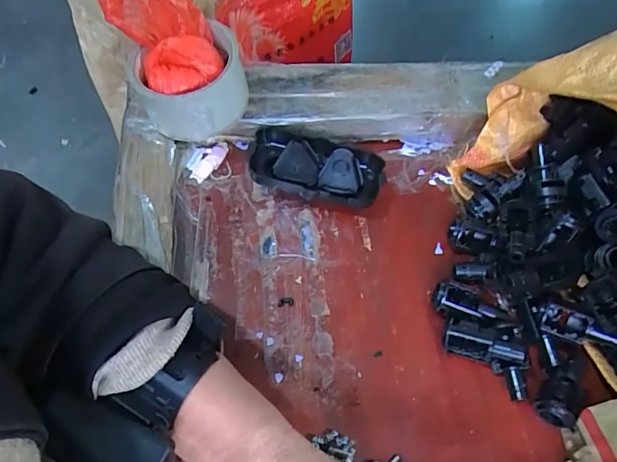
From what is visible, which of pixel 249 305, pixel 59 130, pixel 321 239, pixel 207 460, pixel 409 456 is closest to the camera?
pixel 207 460

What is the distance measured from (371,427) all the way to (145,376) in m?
0.157

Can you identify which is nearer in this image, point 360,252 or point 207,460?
point 207,460

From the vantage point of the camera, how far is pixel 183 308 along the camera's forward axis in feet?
0.852

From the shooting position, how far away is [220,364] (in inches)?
10.34

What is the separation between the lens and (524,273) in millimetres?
335

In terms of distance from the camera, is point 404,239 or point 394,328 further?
point 404,239

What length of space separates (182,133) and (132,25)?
0.087 metres

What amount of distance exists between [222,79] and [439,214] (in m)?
0.211

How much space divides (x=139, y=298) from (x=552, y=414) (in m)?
0.277

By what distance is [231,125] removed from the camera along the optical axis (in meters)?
0.397

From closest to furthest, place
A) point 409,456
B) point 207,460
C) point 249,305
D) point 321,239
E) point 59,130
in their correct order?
1. point 207,460
2. point 409,456
3. point 249,305
4. point 321,239
5. point 59,130

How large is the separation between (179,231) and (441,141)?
0.812 ft

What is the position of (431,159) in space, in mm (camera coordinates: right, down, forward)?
(113, -66, 431)

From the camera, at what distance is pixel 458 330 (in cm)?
32.7

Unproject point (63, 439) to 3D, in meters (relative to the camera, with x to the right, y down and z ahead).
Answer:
(-0.115, 0.098, 0.220)

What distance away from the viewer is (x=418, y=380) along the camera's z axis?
13.13 inches

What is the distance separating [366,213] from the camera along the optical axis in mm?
392

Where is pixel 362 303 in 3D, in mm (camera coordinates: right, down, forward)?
(41, 56, 359)

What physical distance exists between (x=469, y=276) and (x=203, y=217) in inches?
8.52

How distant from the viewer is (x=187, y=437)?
246 mm

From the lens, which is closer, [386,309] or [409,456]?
[409,456]

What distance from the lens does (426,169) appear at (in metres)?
0.426
